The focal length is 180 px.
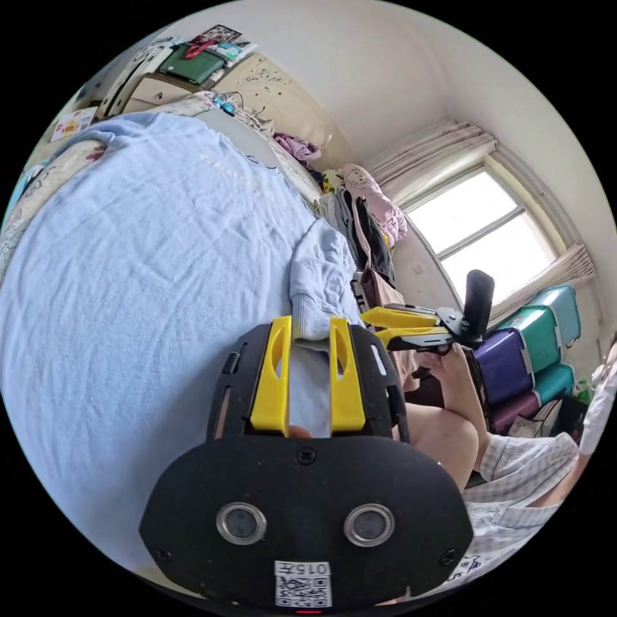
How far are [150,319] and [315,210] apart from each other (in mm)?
692

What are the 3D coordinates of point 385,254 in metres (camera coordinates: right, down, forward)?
(0.281, -0.222, 0.633)

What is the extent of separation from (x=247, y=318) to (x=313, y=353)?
0.084 metres

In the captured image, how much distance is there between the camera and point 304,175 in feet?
3.430

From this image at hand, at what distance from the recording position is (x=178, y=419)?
2.76 inches

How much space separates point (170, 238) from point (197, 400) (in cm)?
12.5

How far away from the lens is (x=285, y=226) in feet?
0.981

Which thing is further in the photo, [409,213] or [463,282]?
[409,213]

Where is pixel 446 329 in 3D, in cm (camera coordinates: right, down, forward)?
(17.4, 2.1, 19.6)

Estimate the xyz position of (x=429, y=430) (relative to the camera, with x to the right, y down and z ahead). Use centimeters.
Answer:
(21.1, 21.1, 24.3)

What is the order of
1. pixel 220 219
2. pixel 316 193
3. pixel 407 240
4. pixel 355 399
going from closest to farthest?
1. pixel 355 399
2. pixel 220 219
3. pixel 316 193
4. pixel 407 240

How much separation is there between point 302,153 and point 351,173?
1.671ft

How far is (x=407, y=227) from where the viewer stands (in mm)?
1532

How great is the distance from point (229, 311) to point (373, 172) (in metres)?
2.311

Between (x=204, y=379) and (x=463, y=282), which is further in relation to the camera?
(x=463, y=282)

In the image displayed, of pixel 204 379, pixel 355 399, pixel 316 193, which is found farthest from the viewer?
pixel 316 193

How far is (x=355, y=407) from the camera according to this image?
6.5 centimetres

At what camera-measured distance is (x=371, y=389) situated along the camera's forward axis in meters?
0.072

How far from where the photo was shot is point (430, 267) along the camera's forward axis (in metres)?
1.415

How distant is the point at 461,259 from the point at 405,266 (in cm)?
63.1

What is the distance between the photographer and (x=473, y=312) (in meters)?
0.181

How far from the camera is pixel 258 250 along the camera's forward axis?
0.662 ft

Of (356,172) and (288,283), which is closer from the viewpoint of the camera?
(288,283)
